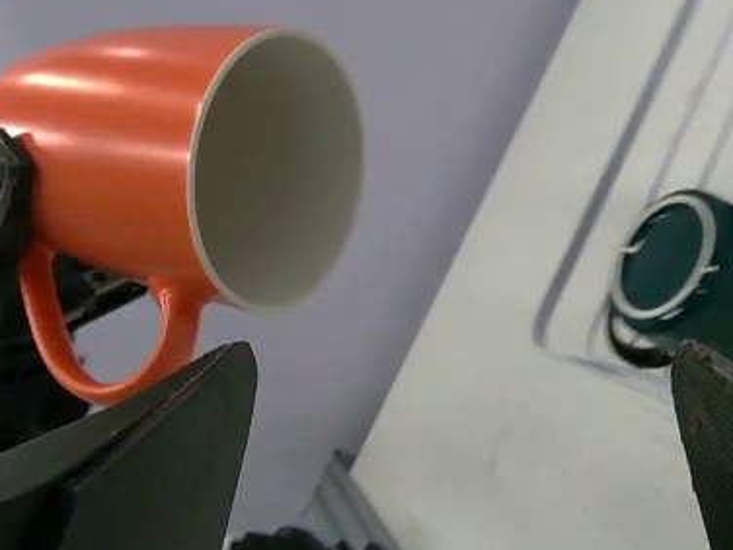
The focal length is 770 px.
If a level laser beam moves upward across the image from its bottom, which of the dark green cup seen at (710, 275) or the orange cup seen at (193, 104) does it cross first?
the dark green cup
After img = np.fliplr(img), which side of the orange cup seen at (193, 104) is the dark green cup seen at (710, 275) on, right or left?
left
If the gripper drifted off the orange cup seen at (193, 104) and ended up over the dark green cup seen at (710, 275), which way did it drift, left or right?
right
